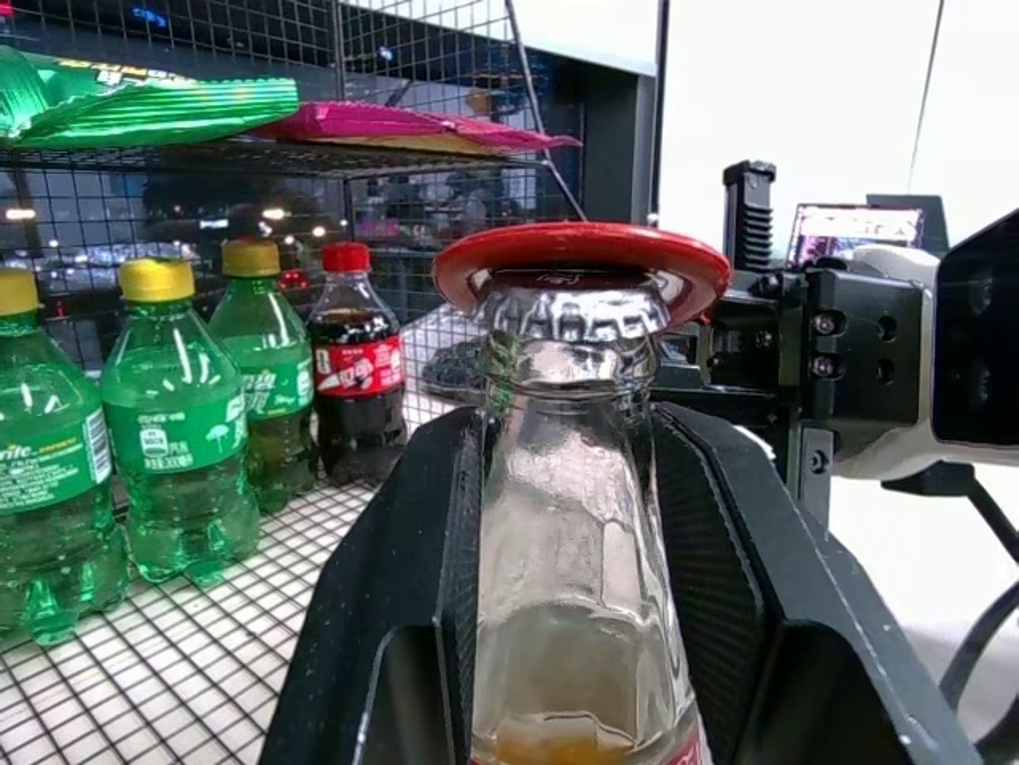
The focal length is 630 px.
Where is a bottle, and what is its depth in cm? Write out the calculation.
Position in the image: (171, 389)
Edge pixels: (156, 262), (195, 580)
Span in pixels = sqrt((195 - 156)**2 + (580 - 262)**2) = 320 px
Actual span ~ 16.0 cm
Depth = focal length * actual span / span in pixels = 630 * 16.0 / 320 = 31.5 cm
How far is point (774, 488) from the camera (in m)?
0.075
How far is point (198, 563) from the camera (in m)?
0.316
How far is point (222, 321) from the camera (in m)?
0.353
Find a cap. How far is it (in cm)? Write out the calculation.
Position in the image: (147, 279)
Edge pixels: (156, 260), (156, 302)
Span in pixels = 302 - 260 = 42 px
Actual span ~ 1.9 cm
Depth = focal length * actual span / span in pixels = 630 * 1.9 / 42 = 28.5 cm
